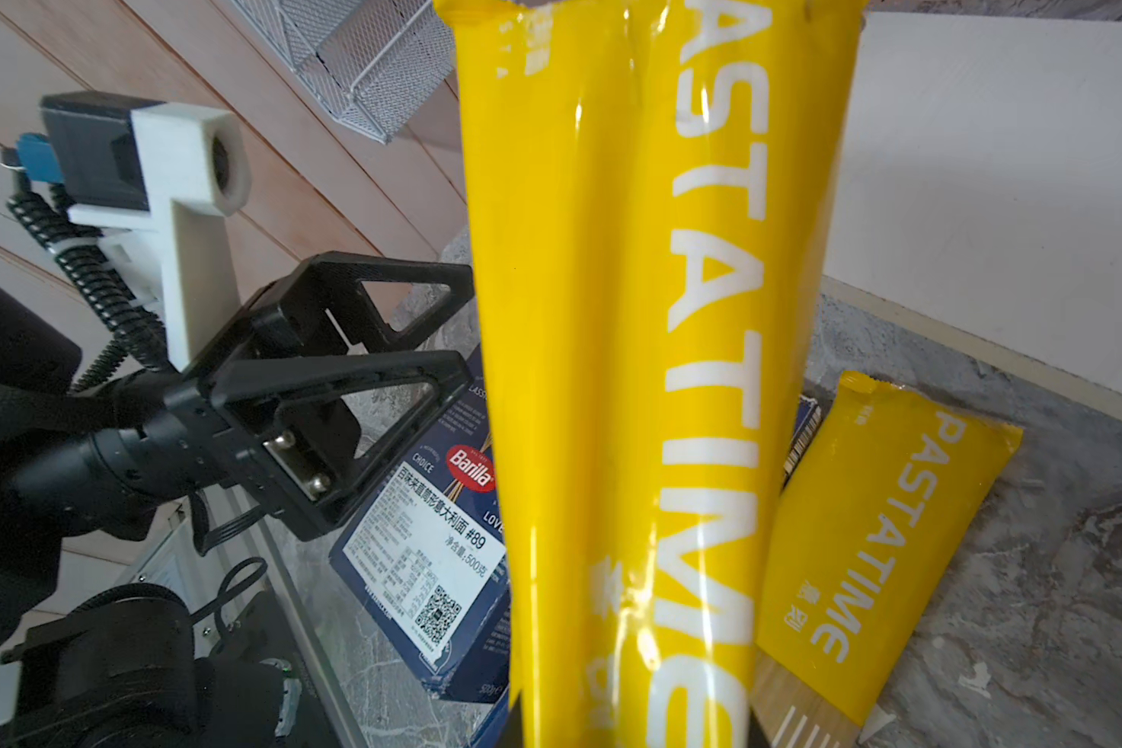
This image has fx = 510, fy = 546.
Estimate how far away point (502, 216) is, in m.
0.070
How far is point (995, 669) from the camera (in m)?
0.230
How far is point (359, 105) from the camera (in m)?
0.421
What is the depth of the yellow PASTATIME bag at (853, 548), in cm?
24.8
